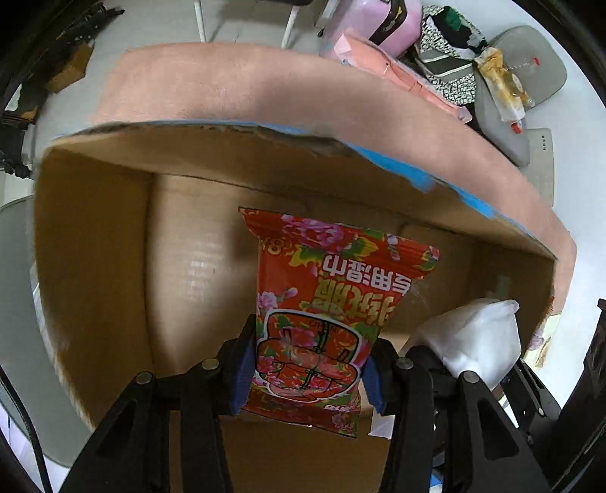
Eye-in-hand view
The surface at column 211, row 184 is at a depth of 0.143 metres.
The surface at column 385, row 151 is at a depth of 0.171 metres.
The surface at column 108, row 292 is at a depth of 0.098 metres.
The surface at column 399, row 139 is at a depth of 0.171 metres.
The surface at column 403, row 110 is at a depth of 0.166 metres.
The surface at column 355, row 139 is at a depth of 0.164 metres.
